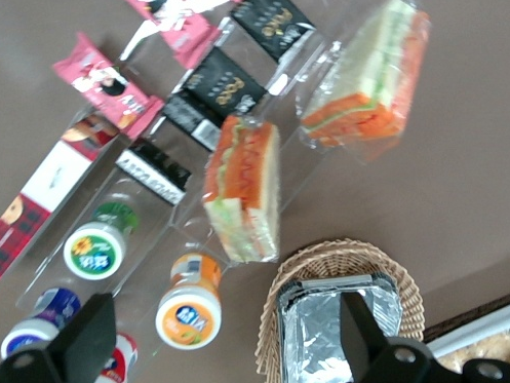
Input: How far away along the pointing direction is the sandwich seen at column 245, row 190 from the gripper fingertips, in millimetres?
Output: Something like 140 mm.
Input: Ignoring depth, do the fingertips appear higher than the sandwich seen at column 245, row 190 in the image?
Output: No.
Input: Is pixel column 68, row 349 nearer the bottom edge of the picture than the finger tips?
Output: Yes.
